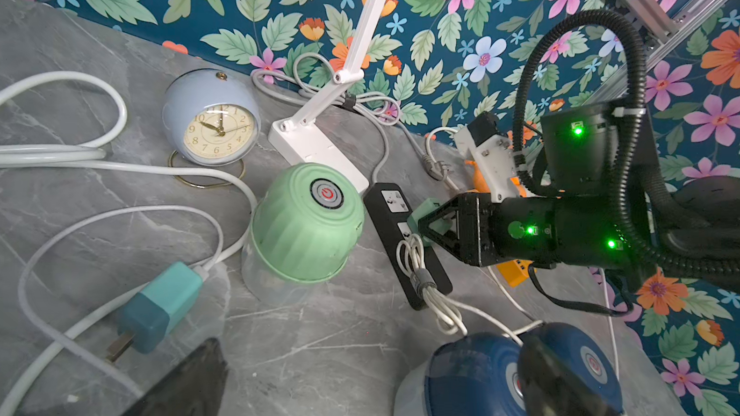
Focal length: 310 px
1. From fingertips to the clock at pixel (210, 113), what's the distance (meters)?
0.268 metres
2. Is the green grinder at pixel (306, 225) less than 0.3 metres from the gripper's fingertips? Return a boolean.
True
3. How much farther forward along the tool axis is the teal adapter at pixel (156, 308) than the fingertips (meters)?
0.085 metres
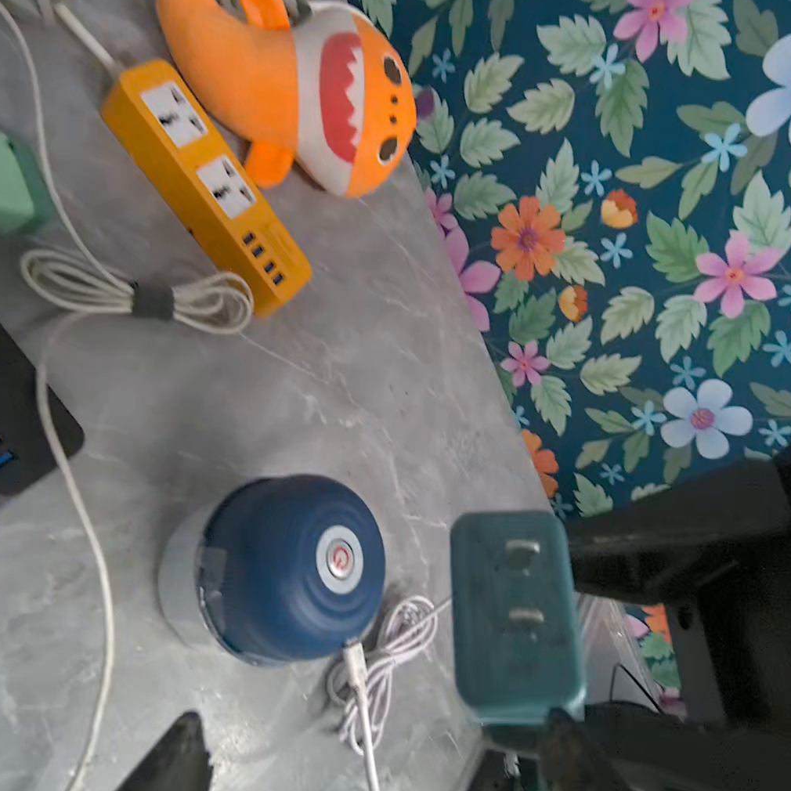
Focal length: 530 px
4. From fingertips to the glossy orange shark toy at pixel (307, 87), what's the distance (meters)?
0.414 metres
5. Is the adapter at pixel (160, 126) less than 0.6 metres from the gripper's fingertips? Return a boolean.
True
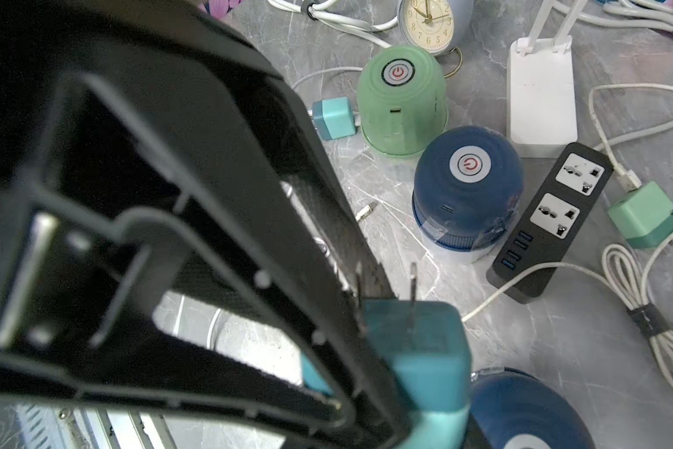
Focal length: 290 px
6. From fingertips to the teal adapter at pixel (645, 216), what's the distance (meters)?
0.310 metres
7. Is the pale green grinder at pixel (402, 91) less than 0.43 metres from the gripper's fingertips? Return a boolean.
True
